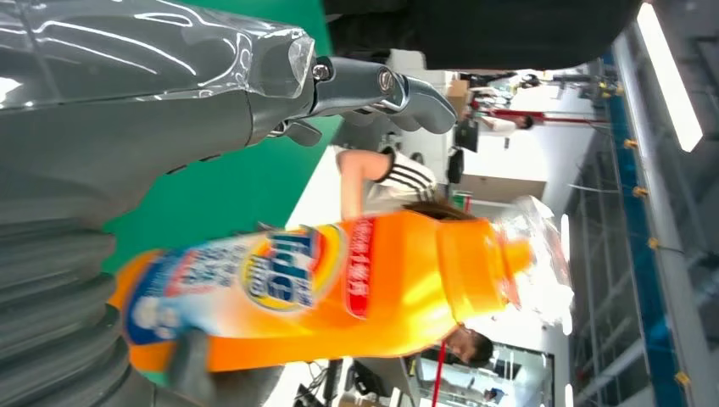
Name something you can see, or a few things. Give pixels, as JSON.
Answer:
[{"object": "bottle", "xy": [339, 288]}]

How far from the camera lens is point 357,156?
3.558 feet
